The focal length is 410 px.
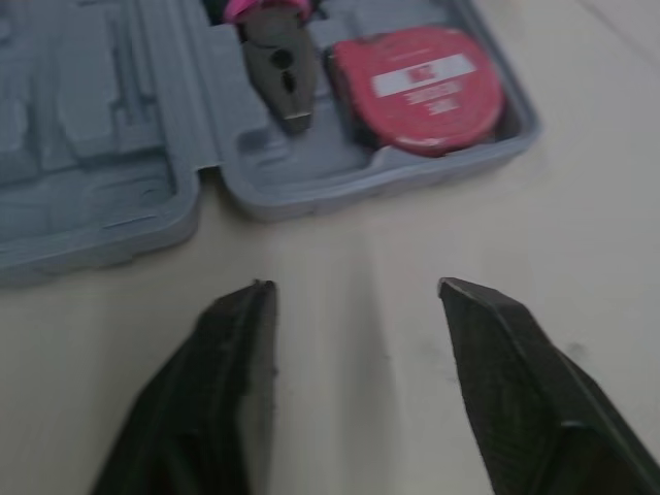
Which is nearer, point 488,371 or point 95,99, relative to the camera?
point 488,371

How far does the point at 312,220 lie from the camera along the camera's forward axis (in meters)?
0.157

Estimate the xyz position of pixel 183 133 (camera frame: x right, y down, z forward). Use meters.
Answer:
(-0.054, -0.043, 0.147)

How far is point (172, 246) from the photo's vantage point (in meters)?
0.146

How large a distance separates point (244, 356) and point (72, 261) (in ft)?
0.318

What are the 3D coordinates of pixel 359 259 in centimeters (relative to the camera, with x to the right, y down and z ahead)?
(1.1, 0.4, 15.3)

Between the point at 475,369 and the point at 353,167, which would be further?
the point at 353,167

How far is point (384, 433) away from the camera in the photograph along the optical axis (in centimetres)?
13.2

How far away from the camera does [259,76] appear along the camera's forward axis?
163 mm

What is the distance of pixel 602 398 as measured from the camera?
0.060 metres

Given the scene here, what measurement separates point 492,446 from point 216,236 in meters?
0.113

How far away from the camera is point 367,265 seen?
15.3cm

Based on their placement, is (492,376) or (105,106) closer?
(492,376)

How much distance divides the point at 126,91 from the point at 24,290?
0.082 metres

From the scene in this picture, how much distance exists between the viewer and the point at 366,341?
0.468 ft

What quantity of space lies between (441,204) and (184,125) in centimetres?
10.5

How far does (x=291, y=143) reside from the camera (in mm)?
161

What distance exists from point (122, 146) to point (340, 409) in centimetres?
12.3

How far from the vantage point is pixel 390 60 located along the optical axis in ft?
0.547

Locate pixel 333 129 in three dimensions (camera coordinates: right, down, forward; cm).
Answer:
(0.2, -4.9, 16.5)

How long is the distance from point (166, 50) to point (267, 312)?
12.9 cm
